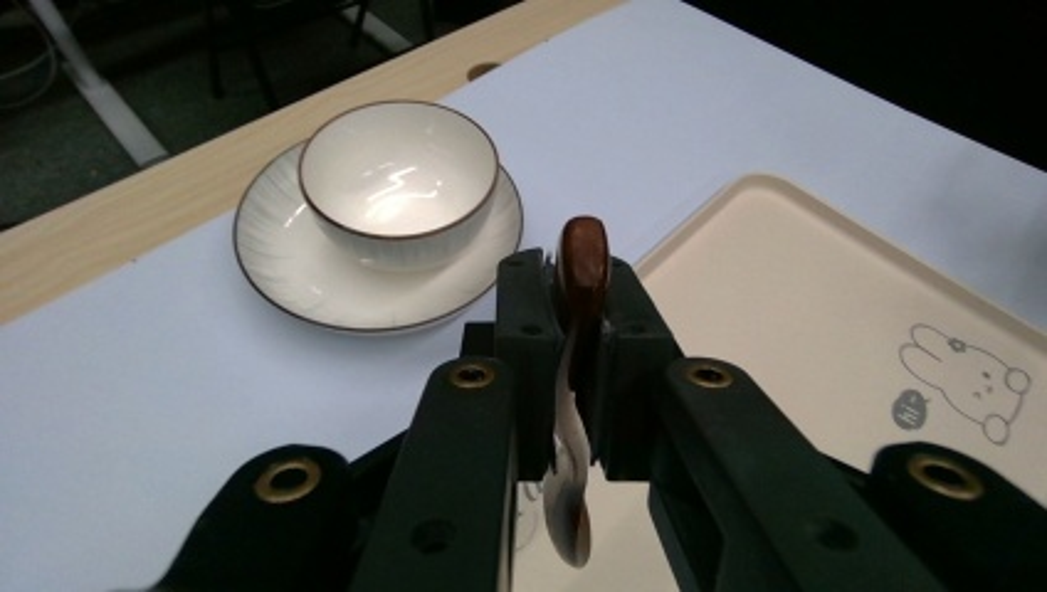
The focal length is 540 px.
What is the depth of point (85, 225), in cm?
38.3
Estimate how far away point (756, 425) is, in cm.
6.5
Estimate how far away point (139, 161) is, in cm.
121.9
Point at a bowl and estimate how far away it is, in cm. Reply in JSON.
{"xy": [398, 166], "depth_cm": 35.1}
